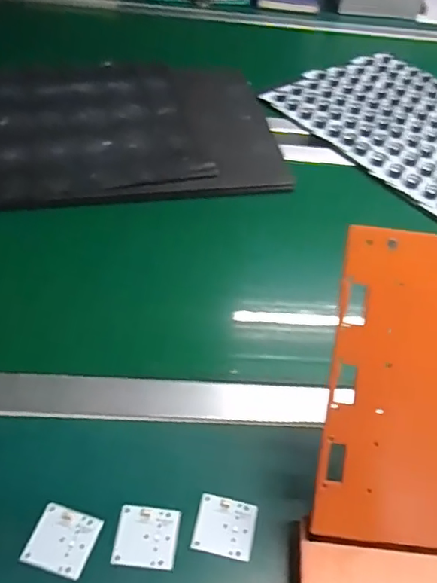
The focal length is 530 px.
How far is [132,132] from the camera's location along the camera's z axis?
783 millimetres

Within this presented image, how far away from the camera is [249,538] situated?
0.44m

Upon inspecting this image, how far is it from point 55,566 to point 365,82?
90.4 centimetres

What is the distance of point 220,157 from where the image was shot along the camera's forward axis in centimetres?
77.8

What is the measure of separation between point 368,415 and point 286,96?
671 mm

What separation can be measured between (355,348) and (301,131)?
545 millimetres

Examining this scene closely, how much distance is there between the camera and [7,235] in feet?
2.37

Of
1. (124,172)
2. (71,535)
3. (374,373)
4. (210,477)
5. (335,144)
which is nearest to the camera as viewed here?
(374,373)

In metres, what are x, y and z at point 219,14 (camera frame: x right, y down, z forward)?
(0.002, -0.645, 1.199)

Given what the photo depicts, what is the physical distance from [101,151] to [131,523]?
0.51 meters

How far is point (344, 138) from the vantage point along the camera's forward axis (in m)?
0.83

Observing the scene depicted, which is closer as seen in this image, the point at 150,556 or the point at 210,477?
the point at 150,556

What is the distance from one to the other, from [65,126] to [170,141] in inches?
6.38

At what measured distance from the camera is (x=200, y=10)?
119.1cm

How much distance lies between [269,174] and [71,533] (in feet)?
1.72

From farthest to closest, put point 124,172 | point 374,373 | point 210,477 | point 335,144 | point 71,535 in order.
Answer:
point 335,144
point 124,172
point 210,477
point 71,535
point 374,373

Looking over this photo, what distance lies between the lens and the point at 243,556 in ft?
1.42

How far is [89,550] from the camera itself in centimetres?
43.0

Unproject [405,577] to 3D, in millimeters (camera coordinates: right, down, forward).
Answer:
(139, 212, 397)

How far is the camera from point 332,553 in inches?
15.87

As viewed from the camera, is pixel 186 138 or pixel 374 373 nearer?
pixel 374 373

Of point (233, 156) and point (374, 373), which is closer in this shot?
point (374, 373)

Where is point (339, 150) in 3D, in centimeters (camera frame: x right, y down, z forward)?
(19.0, -22.2, 81.1)
